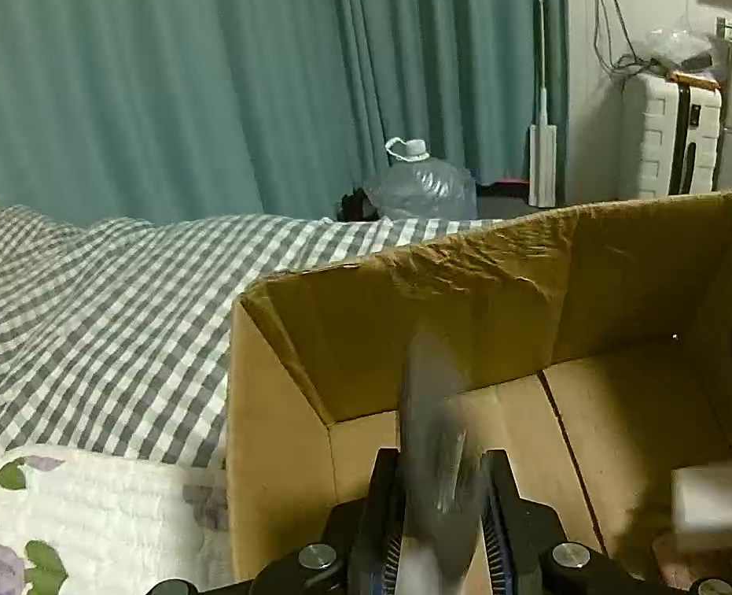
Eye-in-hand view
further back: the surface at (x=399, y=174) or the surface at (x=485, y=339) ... The surface at (x=399, y=174).
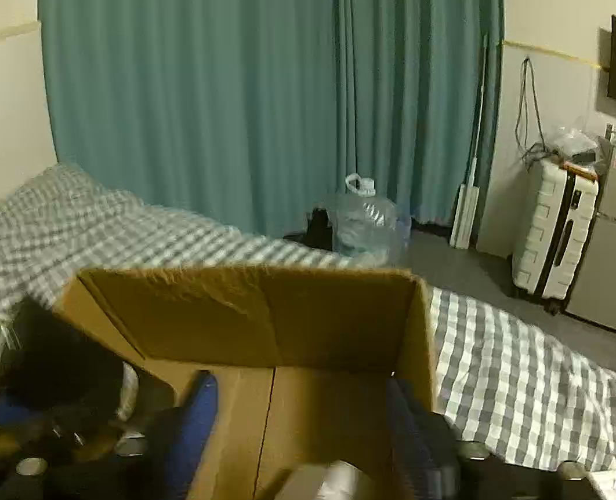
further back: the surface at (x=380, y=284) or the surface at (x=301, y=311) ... The surface at (x=301, y=311).
